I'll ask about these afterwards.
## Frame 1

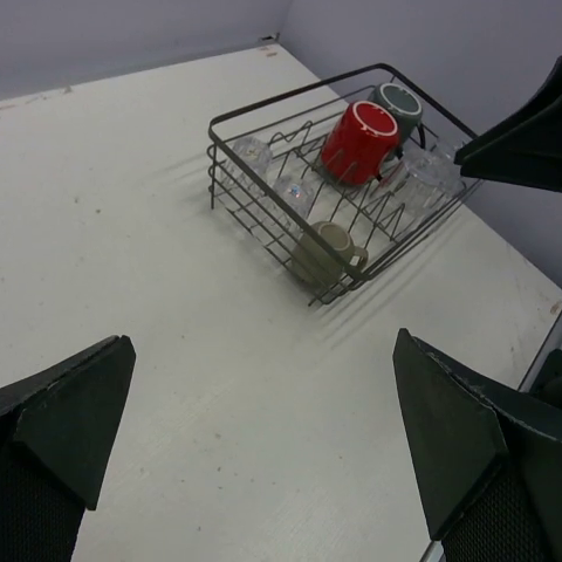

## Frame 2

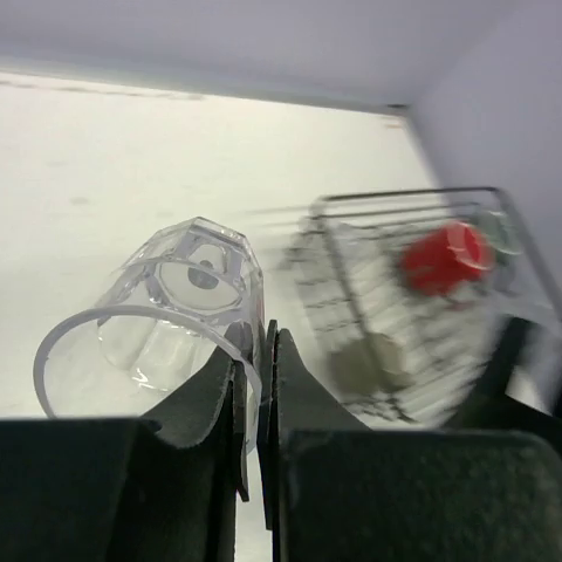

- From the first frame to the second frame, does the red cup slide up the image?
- no
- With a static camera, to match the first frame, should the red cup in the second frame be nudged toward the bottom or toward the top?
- toward the top
